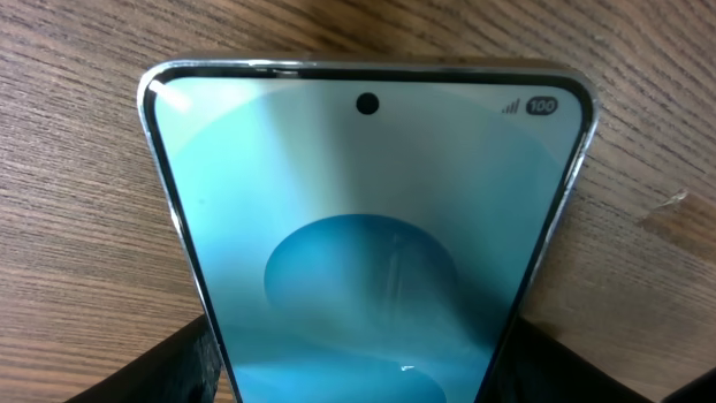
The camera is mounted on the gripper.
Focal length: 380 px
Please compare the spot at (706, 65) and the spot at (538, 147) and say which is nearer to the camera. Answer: The spot at (538, 147)
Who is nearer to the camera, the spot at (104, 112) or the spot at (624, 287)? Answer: The spot at (104, 112)
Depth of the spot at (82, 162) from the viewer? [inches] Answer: 3.4 in
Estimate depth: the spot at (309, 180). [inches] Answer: 2.6 in
